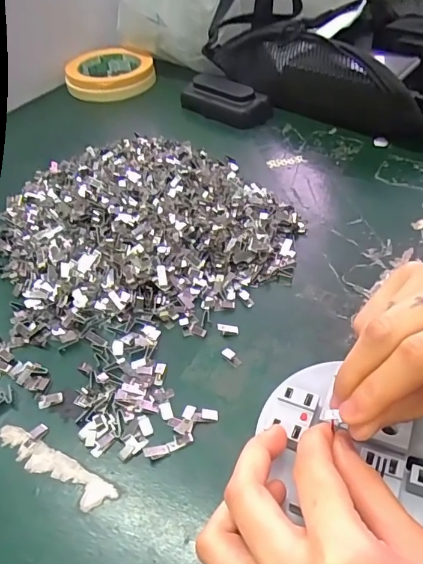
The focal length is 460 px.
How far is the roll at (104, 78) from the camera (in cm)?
59.4
